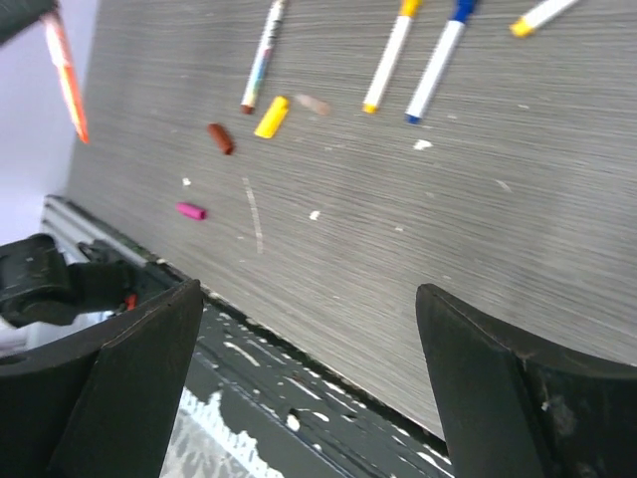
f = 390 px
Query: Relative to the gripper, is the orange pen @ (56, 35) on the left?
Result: Yes.
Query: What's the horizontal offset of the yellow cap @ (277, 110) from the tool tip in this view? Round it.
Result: Looks like 3 centimeters to the left.
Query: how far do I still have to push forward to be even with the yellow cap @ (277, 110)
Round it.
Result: Still 24 centimeters.
